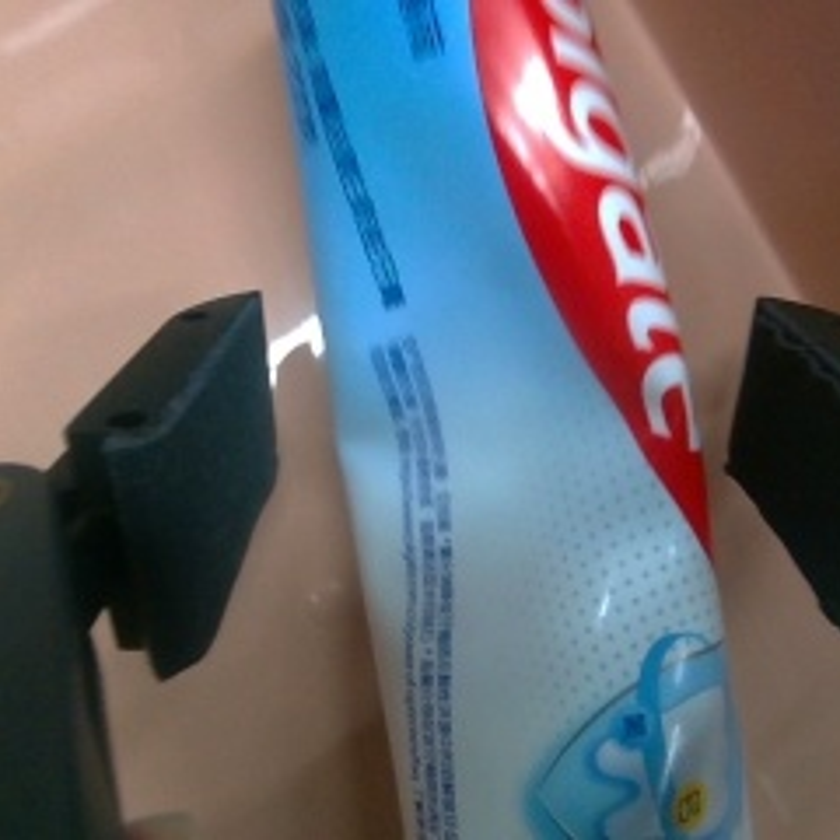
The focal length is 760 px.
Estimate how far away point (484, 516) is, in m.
0.101
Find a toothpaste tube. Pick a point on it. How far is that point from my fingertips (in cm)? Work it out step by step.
Where the fingertips would meet: pixel (488, 387), depth ≈ 10.8 cm
Toothpaste tube: pixel (519, 446), depth ≈ 10.1 cm
Forward = object depth - fingertip depth = 10.1 - 10.8 = -0.7 cm
Right of the fingertips ≈ 0.4 cm
Down from the fingertips ≈ 0.8 cm
Total distance = √(forward² + right² + down²) = √((-0.7)² + 0.4² + 0.8²) = 1.1 cm
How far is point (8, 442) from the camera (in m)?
0.141
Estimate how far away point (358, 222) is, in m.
0.107
